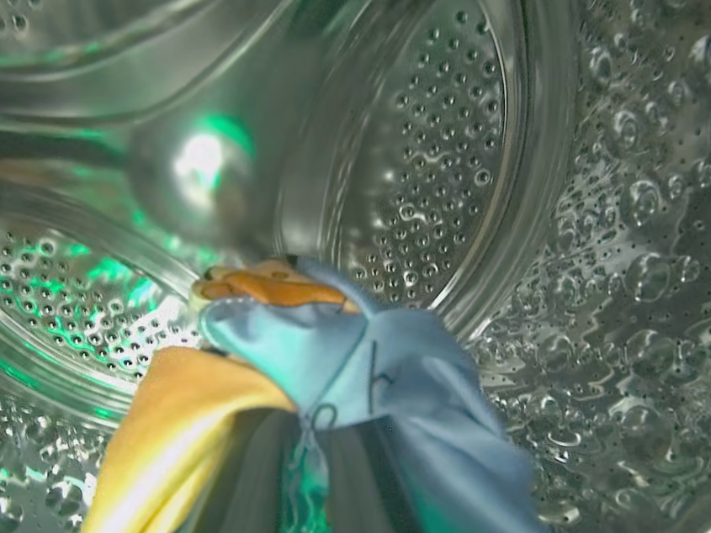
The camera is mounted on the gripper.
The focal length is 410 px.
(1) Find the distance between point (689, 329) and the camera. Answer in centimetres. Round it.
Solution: Close to 21 cm.
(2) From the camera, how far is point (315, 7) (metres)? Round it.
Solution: 0.25 m or so.
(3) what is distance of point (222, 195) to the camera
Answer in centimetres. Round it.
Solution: Depth: 29 cm.
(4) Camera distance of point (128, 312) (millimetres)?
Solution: Around 315 mm.
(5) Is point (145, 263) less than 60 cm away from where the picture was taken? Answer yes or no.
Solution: yes
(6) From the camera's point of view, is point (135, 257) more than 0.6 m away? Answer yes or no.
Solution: no
